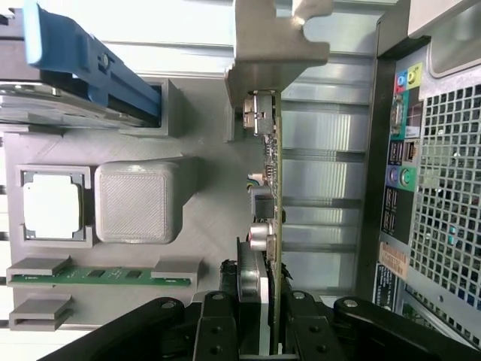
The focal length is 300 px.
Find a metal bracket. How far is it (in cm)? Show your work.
Position in the image: (269, 34)
Edges: (234, 53), (328, 53)
Apparent size = 328 - 234 = 94 px
Actual size ≈ 2.5 cm
Depth = focal length * actual size / apparent size = 300 * 2.5 / 94 = 8.0 cm
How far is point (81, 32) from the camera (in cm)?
9.1
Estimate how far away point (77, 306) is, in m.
0.25
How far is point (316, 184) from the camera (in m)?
0.25
